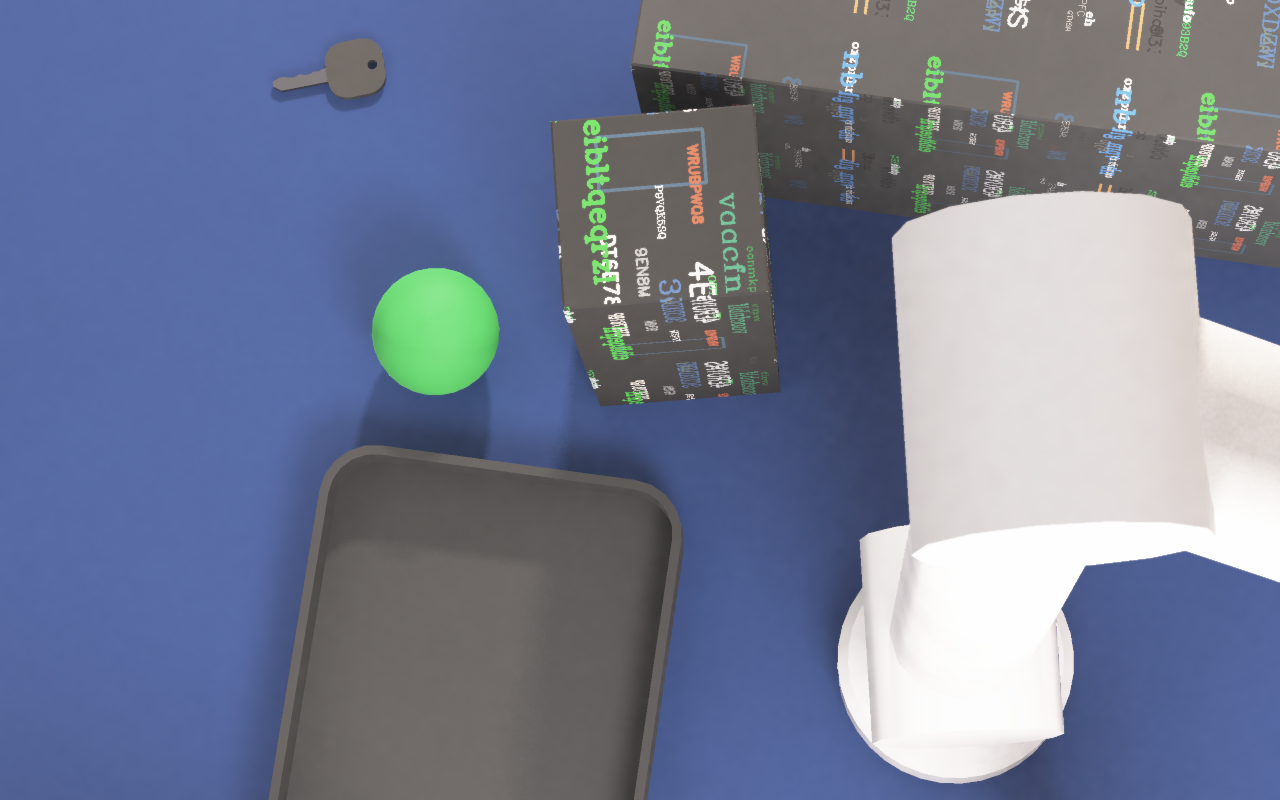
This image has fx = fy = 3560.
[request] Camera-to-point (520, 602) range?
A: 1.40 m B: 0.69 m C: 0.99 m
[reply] A: 1.40 m
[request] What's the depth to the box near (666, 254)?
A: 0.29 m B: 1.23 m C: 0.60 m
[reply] B: 1.23 m
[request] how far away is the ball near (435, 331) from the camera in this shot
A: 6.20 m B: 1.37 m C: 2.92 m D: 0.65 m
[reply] B: 1.37 m
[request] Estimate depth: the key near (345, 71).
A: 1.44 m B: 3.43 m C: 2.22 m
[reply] A: 1.44 m
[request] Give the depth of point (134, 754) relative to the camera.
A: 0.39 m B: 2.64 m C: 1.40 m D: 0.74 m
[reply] C: 1.40 m
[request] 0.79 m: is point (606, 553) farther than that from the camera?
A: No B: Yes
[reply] B: Yes
